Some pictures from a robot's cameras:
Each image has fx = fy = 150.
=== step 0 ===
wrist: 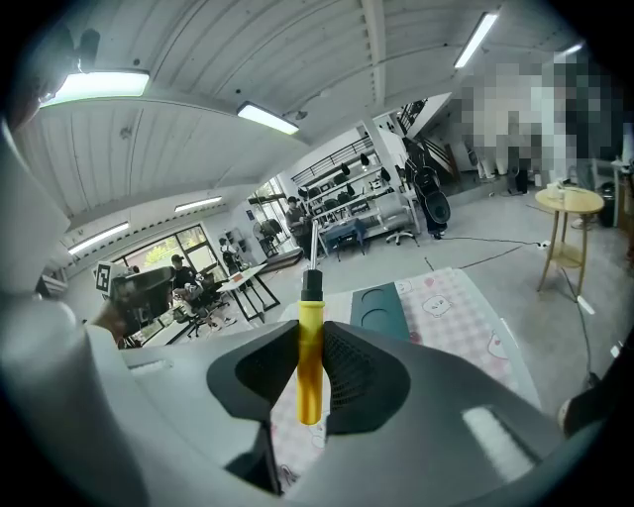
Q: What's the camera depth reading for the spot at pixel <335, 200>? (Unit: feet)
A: Around 10.3 ft.
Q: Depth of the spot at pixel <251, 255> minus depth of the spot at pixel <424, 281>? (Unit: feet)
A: Around 16.1 ft.
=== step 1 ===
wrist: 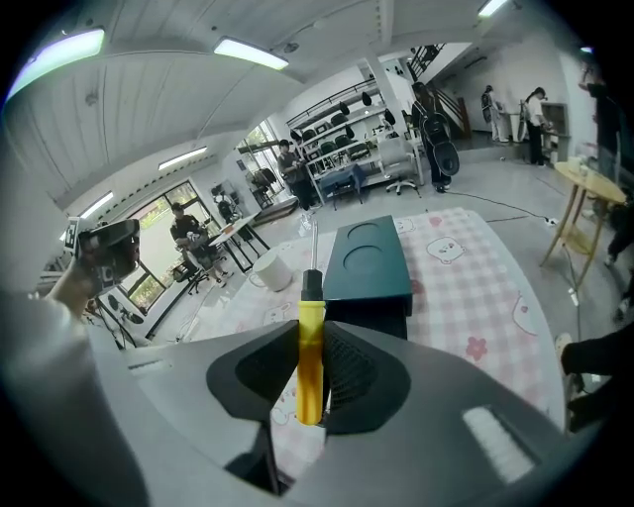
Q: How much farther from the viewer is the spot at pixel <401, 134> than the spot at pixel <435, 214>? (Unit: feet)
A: Around 5.4 ft.
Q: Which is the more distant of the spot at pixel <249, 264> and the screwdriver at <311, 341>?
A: The spot at pixel <249, 264>.
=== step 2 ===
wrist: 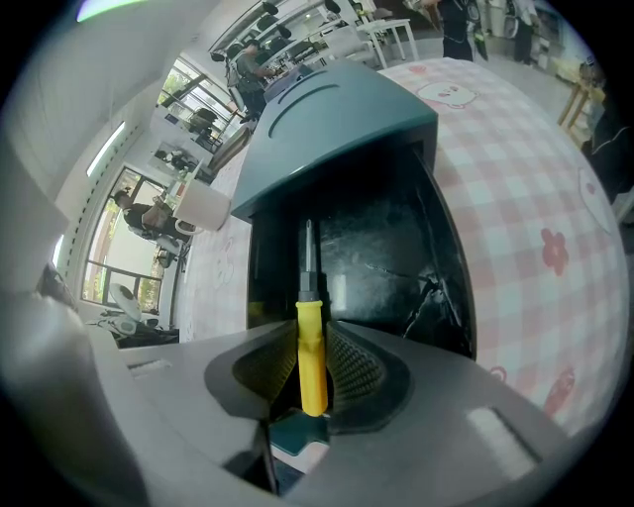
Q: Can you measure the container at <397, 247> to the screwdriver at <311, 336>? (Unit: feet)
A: Around 0.3 ft.
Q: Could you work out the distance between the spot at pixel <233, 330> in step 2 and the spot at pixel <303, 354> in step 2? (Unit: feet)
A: Around 0.5 ft.
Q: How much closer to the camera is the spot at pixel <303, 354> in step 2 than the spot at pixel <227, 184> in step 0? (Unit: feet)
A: 10.1 ft.
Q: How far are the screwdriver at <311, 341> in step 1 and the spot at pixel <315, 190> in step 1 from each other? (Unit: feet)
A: Around 11.7 ft.
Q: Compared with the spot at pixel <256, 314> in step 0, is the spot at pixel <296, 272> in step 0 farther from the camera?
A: Yes.
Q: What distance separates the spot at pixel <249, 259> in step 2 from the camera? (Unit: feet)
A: Around 0.4 ft.
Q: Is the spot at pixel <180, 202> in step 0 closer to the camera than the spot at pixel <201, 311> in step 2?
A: No.
